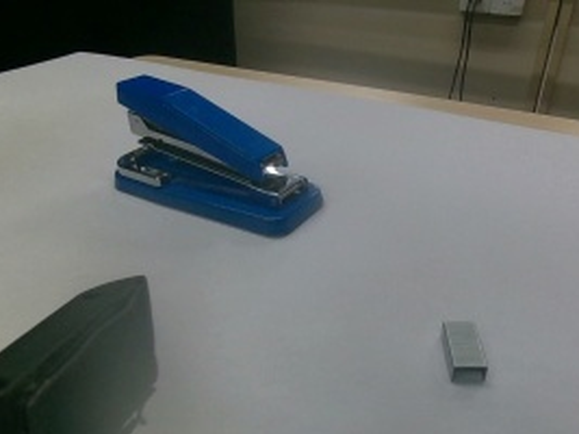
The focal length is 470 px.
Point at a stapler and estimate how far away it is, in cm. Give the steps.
Pixel: (204, 168)
Endpoints: (199, 213), (228, 113)
Span in pixels = sqrt((228 - 199)^2 + (213 - 113)^2) = 104 px
Actual span ≈ 5.9 cm
Depth = focal length * actual span / span in pixels = 470 * 5.9 / 104 = 26.7 cm
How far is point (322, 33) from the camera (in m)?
1.50
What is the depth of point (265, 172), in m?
0.26
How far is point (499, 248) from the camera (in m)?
0.24
